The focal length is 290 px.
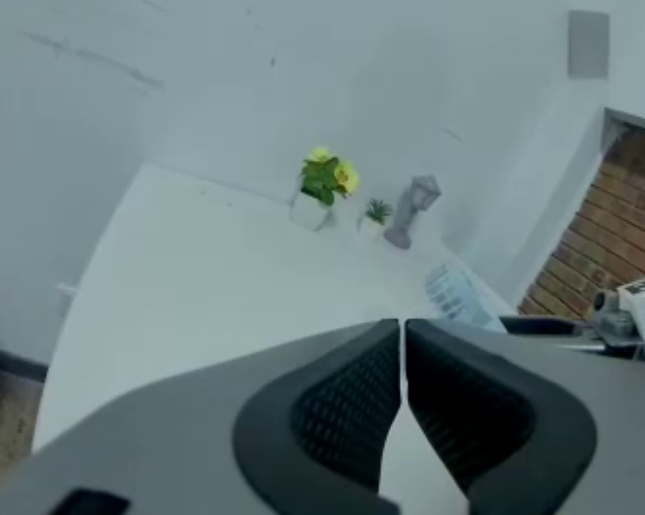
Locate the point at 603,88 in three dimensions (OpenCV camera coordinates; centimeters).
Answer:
(83.5, -47.1, 52.1)

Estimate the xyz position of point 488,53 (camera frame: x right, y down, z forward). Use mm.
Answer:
(389, -485, 514)

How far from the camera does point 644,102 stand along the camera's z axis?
44.6cm

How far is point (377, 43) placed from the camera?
460 millimetres

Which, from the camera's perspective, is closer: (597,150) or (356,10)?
(356,10)

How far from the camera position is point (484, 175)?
29.35 inches

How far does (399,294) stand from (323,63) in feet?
1.475

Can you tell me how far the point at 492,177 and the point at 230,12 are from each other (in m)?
0.800

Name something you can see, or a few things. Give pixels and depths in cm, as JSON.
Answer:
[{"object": "fan", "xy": [459, 290], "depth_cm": 22.9}]

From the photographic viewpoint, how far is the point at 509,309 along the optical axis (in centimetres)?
62.1

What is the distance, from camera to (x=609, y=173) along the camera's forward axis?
657 mm

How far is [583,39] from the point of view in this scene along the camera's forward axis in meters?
0.484

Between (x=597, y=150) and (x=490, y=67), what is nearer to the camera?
(x=490, y=67)

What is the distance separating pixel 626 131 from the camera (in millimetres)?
585

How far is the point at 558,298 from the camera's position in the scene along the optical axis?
819 mm

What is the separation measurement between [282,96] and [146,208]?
0.297 metres

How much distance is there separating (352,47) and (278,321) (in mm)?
483

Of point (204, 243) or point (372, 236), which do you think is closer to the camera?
point (204, 243)
